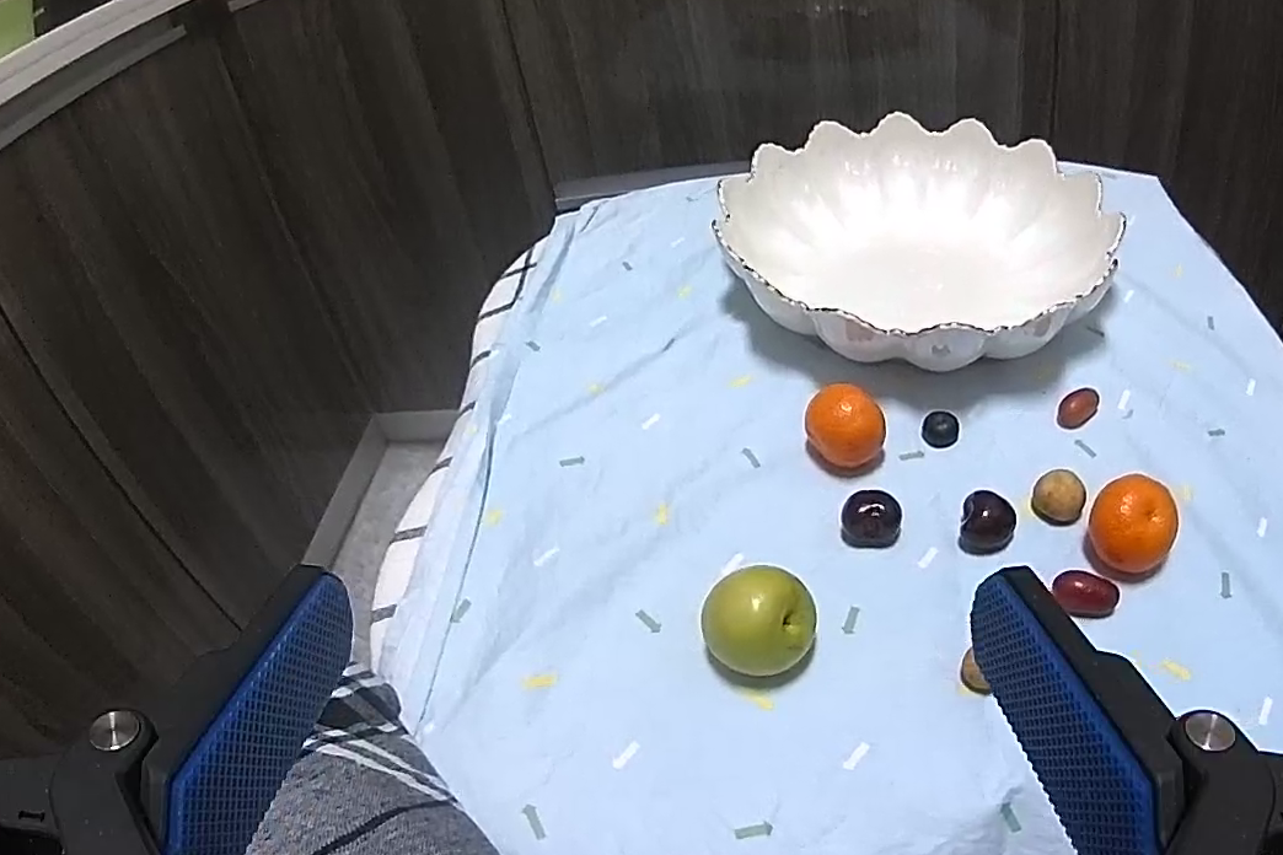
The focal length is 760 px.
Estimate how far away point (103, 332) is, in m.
0.605
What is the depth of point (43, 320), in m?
0.524
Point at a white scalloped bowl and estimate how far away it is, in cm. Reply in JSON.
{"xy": [1027, 224], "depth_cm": 52.6}
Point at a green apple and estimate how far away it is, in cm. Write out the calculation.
Position in the image: (757, 619)
Edge pixels: (703, 641), (815, 606)
Size in pixels = √((815 − 703)² + (641 − 606)²) = 117 px
True size ≈ 4.9 cm
Distance from the camera = focal length × true size ÷ size in pixels = 760 × 4.9 ÷ 117 = 31.8 cm
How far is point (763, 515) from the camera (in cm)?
38.2
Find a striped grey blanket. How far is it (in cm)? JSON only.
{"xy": [376, 850], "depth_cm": 21.1}
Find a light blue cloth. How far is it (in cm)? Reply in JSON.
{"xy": [671, 457], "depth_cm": 42.5}
